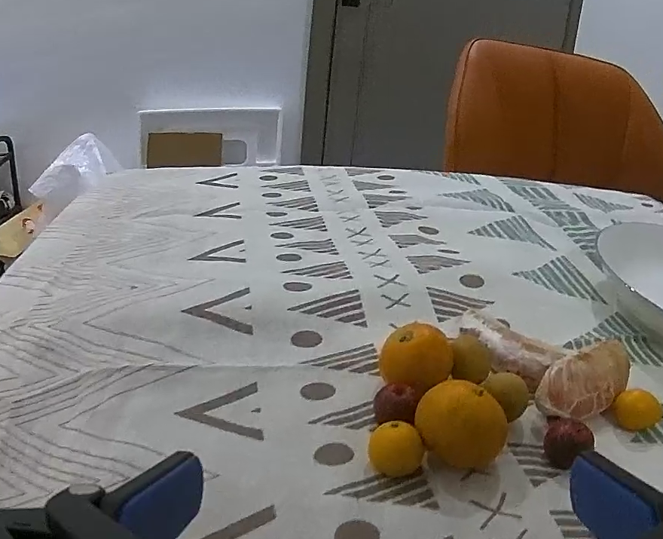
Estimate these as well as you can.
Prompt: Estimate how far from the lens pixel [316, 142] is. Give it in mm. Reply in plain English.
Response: Depth: 1802 mm.

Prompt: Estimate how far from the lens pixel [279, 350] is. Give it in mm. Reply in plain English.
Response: Depth: 321 mm.

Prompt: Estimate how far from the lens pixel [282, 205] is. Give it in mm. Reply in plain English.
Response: Depth: 510 mm.

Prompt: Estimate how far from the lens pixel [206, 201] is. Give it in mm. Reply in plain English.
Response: Depth: 510 mm.

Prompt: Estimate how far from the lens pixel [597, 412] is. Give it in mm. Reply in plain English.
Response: Depth: 273 mm.

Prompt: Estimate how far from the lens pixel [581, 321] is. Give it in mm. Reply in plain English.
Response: Depth: 365 mm.

